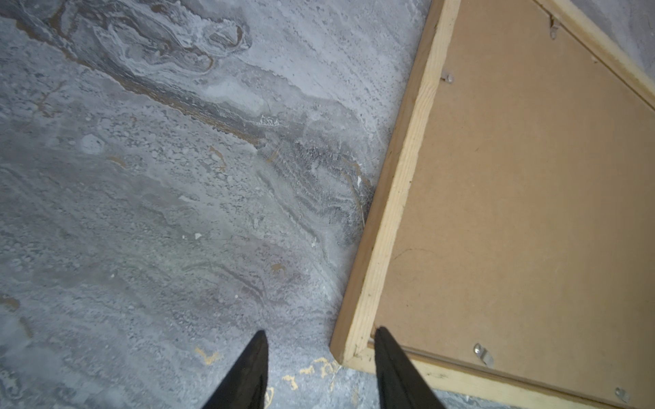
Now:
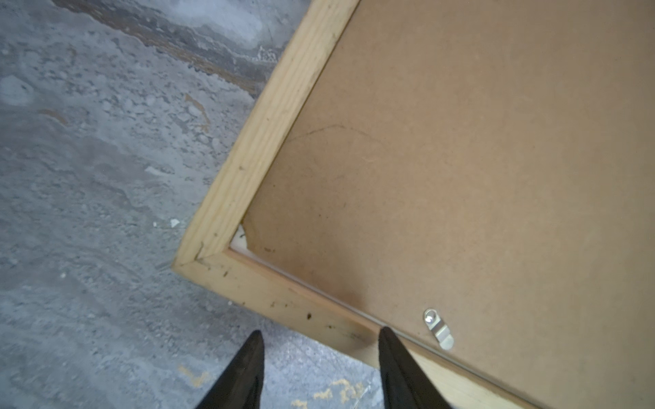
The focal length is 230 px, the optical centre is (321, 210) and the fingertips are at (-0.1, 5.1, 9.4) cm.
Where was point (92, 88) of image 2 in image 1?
[146, 142]
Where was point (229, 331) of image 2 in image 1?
[235, 318]
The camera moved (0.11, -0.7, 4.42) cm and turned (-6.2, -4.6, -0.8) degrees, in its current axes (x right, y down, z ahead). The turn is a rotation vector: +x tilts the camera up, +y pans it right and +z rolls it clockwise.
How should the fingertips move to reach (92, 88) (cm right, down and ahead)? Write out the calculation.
Same point in image 1: (146, 142)
Lens distortion: small
Without the rotation = (146, 142) rotated by (6.2, 4.6, 0.8) degrees = (169, 116)
Shift in x = 169 - 92 = 77 px
Pixels from centre = 169 - 321 = -152 px
Depth = (focal length · move right - pixels from centre · move ahead) / shift = (230 · 0.11 - (-152) · 4.42) / 77 = (25.3 - (-671.84)) / 77 = 697.14 / 77 = 9.1 cm
Right of the camera ≈ -9.0 cm
Down from the camera ≈ -4.5 cm
From the fingertips = (right, down, depth) - fingertips = (-9.0, -4.5, 9.1) - (-0.1, 5.1, 9.4) = (-8.9, -9.6, -0.3) cm
Between the fingers? no
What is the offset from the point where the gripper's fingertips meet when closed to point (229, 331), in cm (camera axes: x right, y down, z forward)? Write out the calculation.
Same point in image 1: (235, 318)
Lens distortion: small
Without the rotation = (235, 318) rotated by (6.2, 4.6, 0.8) degrees = (257, 286)
Shift in y = 286 - 331 = -45 px
Pixels from centre = 286 - 210 = 76 px
Depth = (focal length · move down - pixels from centre · move ahead) / shift = (230 · (-0.7) - 76 · 4.42) / (-45) = (-161 - 335.92) / (-45) = -496.92 / (-45) = 11.0 cm
Right of the camera ≈ -4.4 cm
Down from the camera ≈ 5.4 cm
From the fingertips = (right, down, depth) - fingertips = (-4.4, 5.4, 11.0) - (-0.1, 5.1, 9.4) = (-4.3, 0.3, 1.6) cm
Between the fingers? maybe
